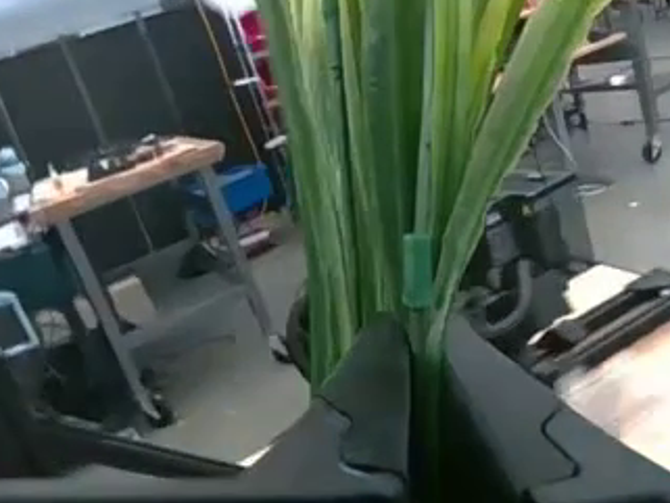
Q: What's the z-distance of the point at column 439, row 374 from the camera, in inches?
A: 3.4 inches
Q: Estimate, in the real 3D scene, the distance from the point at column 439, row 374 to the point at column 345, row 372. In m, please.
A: 0.014 metres
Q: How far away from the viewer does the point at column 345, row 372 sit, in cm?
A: 8.1 centimetres
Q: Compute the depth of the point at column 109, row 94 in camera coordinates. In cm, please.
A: 419.1 centimetres
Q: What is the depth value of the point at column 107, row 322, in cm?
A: 258.4 centimetres
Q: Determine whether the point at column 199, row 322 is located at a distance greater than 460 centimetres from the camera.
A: no
